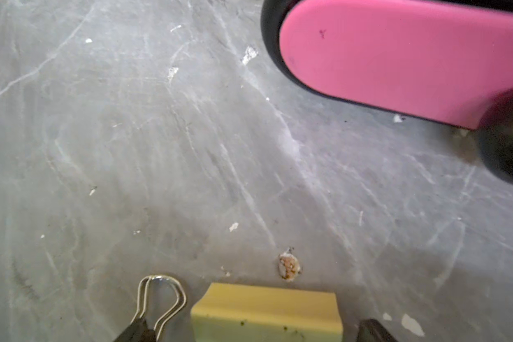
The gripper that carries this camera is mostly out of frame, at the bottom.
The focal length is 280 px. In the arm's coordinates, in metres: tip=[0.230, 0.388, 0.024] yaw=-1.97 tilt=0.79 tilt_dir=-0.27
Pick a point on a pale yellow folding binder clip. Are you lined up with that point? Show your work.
Pale yellow folding binder clip: pixel (268, 329)
Spot straight below the gripper: (251, 333)
Offset right in the image ≈ 0.006 m
Offset up in the image ≈ 0.002 m
Image right, in the arm's axes = (cos(yaw), sin(yaw)) = (cos(-1.97), sin(-1.97)) = (-0.389, -0.921)
Image up, in the arm's axes = (-sin(yaw), cos(yaw)) = (0.921, -0.389)
Move = offset right × image right + offset up × image up = 0.006 × (-0.389, -0.921) + 0.002 × (0.921, -0.389) = (0.000, -0.006) m
Goal = tip + move = (0.230, 0.388) + (0.000, -0.006) = (0.230, 0.382) m
Distance to move = √(0.000² + (-0.006)²) = 0.006 m
Lined up (within 0.02 m)? 0.006 < 0.02, so yes
